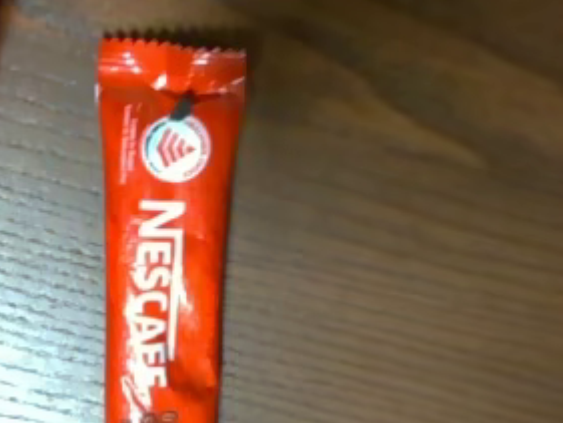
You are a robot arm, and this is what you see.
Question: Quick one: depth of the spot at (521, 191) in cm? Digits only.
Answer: 16.9

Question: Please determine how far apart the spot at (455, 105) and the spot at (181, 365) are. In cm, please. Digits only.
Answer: 8.9

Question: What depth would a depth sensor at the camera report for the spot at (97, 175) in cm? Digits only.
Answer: 15.1

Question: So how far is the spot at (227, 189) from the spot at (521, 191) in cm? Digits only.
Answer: 7.1

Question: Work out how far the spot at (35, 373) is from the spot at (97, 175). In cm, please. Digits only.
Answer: 5.6

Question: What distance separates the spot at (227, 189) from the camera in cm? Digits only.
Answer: 15.4

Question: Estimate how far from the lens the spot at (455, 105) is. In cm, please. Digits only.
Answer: 16.1

